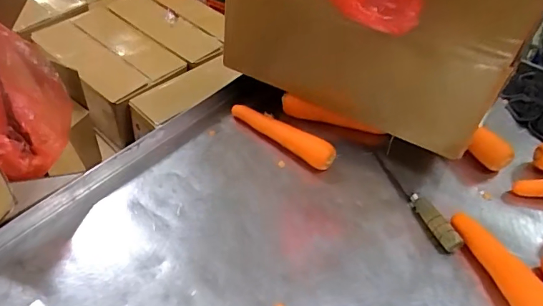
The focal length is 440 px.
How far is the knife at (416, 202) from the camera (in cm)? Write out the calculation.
Edges: (378, 153), (451, 254)
Real span across the view: about 18.8 cm
Span in pixels = sqrt((451 - 378)^2 + (254 - 153)^2) = 125 px
Distance from the camera = focal length * real span / span in pixels = 440 * 18.8 / 125 = 66.2 cm
